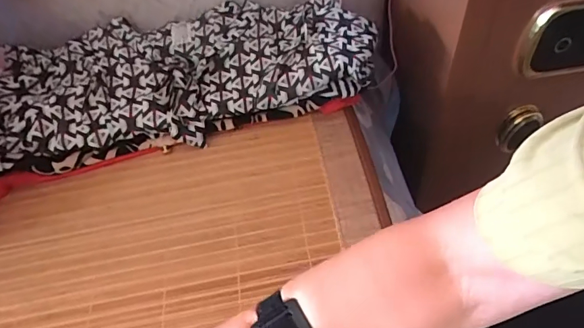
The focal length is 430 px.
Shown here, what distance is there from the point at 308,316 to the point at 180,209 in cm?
24.0

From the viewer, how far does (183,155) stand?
525mm

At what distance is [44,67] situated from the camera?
57.8 cm

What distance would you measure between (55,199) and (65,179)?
0.025 meters

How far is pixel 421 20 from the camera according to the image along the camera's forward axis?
775 mm

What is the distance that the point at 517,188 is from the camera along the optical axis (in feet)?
0.792

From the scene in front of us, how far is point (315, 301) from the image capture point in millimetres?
293

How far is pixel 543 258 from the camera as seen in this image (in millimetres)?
230

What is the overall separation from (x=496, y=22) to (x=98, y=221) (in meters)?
0.539

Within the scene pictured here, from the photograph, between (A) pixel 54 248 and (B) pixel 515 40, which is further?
(B) pixel 515 40

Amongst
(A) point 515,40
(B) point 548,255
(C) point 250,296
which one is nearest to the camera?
(B) point 548,255

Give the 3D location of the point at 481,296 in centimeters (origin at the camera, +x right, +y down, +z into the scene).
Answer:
(11.9, 8.3, 27.4)

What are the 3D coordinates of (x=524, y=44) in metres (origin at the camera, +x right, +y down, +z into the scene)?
(0.318, -0.163, 0.577)

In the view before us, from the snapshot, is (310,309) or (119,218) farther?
(119,218)

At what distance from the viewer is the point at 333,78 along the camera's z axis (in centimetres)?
53.2

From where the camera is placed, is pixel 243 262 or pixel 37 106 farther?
pixel 37 106

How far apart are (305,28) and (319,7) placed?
4.7 cm

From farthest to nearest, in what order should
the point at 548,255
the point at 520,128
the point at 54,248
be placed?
the point at 520,128
the point at 54,248
the point at 548,255

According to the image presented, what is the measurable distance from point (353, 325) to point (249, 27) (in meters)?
0.446

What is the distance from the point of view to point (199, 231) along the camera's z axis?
464 millimetres

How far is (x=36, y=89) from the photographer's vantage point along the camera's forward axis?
564 millimetres

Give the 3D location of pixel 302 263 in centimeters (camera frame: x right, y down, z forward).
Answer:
(1.0, 9.8, 43.2)

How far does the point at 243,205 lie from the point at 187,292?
0.345 ft
